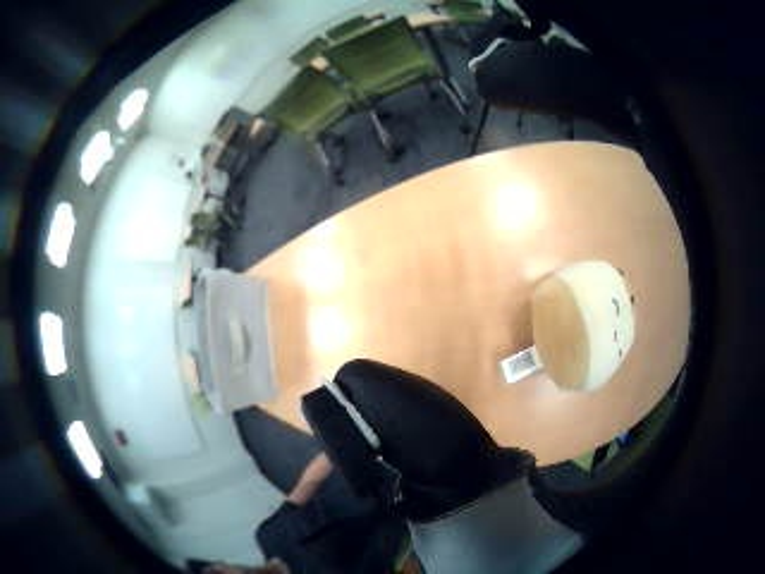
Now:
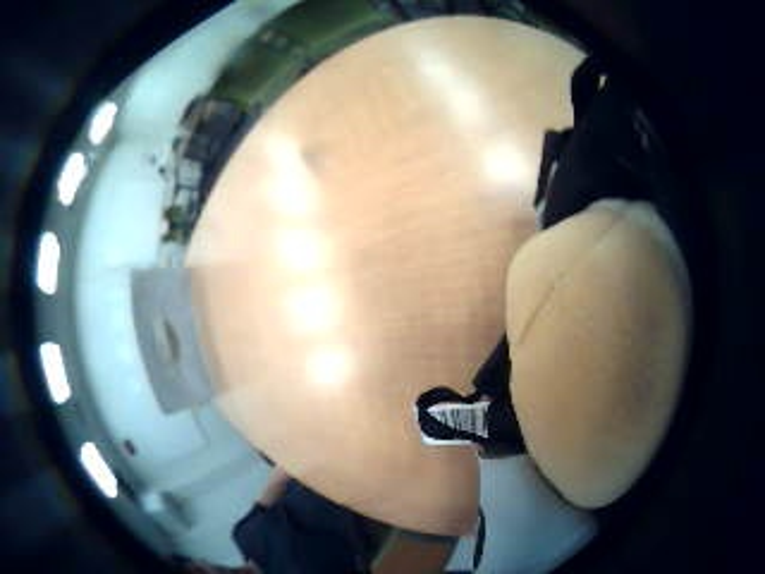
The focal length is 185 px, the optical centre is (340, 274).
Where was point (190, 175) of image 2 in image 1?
[217, 185]
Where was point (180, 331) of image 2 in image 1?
[253, 334]
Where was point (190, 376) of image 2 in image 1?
[256, 377]
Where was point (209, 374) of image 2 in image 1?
[273, 375]
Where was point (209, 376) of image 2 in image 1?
[273, 378]
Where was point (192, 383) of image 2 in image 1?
[257, 384]
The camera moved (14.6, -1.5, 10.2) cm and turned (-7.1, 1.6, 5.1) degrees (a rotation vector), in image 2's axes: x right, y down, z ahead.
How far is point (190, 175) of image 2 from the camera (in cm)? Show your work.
In image 1: (217, 185)
Lens distortion: too large to triangulate
Estimated depth ≈ 237.5 cm
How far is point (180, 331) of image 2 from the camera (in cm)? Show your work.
In image 1: (253, 334)
Lens distortion: too large to triangulate
Estimated depth ≈ 31.6 cm
